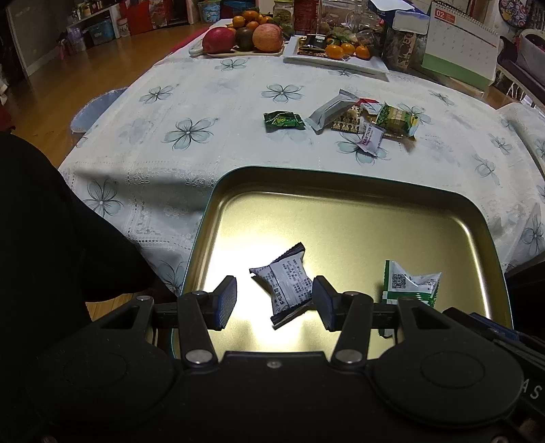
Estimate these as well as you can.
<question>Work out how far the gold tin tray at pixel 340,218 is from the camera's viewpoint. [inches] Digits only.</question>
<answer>10.3</answer>
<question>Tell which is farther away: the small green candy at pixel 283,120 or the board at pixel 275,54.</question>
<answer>board</answer>
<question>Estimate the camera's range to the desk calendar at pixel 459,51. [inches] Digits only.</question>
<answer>17.1</answer>
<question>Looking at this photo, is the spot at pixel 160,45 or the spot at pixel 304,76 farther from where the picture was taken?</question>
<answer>spot at pixel 160,45</answer>
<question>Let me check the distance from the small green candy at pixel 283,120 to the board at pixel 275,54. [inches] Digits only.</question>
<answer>12.2</answer>
